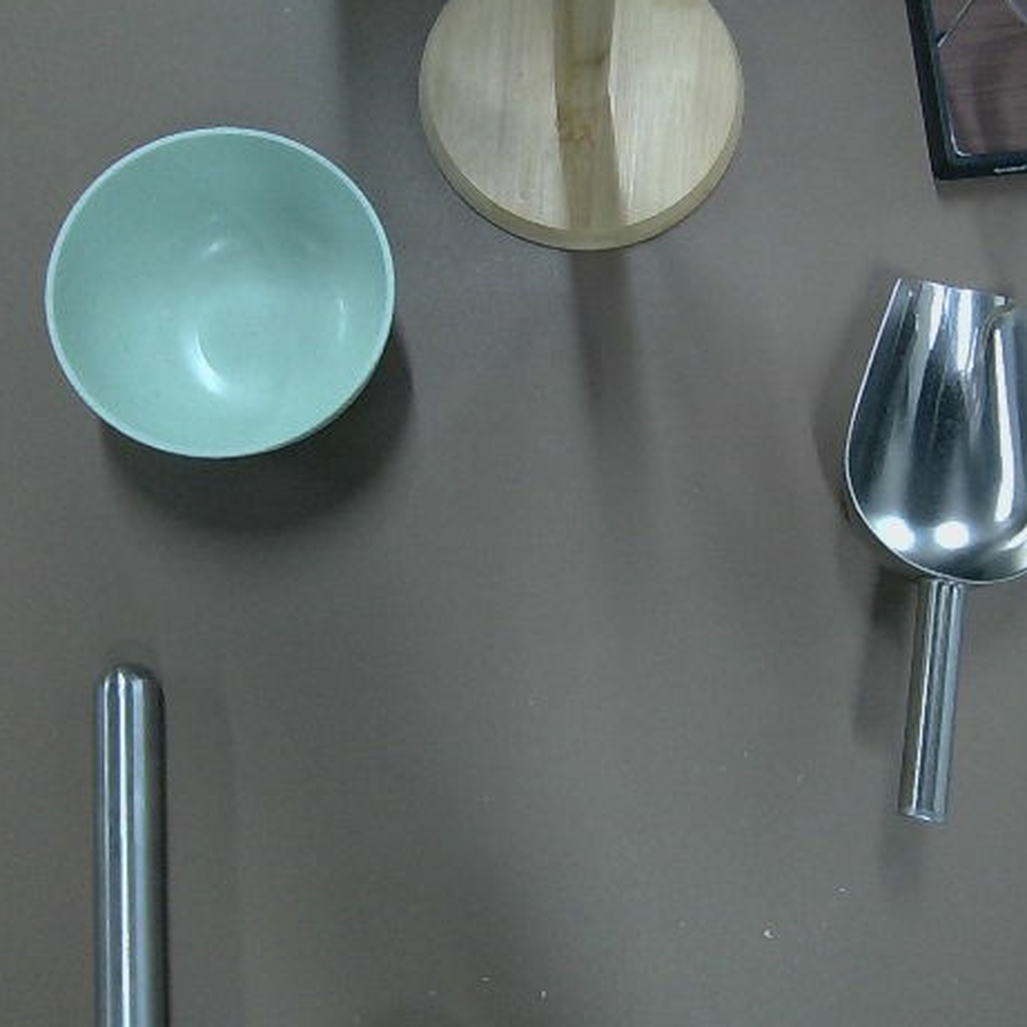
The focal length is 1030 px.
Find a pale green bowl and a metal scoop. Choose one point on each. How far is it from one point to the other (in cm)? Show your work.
Pale green bowl: at (221, 286), depth ~ 45.4 cm
Metal scoop: at (959, 448), depth ~ 44.9 cm
Difference in the image plane ~ 33.1 cm
Depth difference = 45.4 - 44.9 = 0.5 cm
Total distance = sqrt(difference in the image plane**2 + depth difference**2) = sqrt(33.1**2 + 0.5**2) = 33.1 cm
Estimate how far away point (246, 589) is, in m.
0.445
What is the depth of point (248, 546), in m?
0.448
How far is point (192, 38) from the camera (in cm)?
47.8
